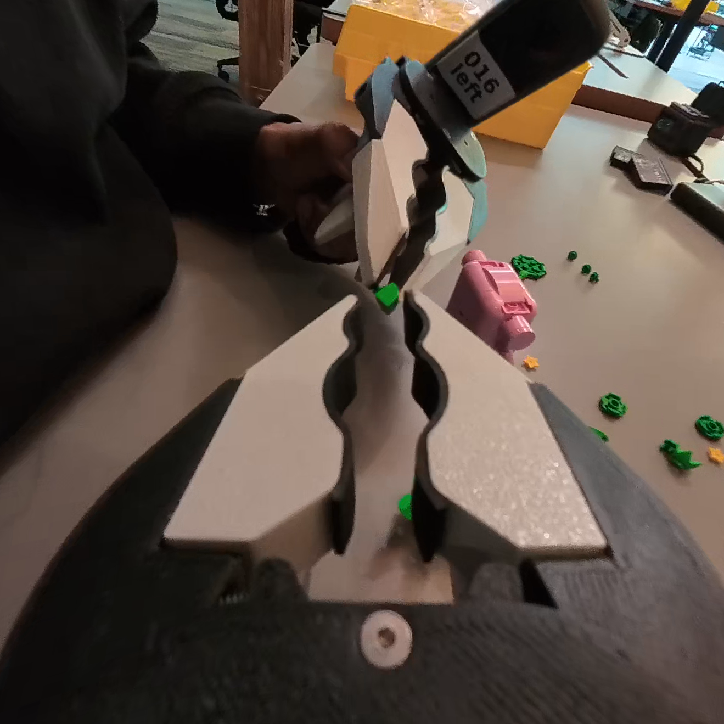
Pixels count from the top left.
- Could you figure out which of point (251,26) and point (481,74) is farther away?
- Point (251,26) lies farther out.
- Would point (274,204) be farther from the viewpoint than point (437,60)?
- yes
- 4 inches — is point (675,459) closer than that to the camera?
- no
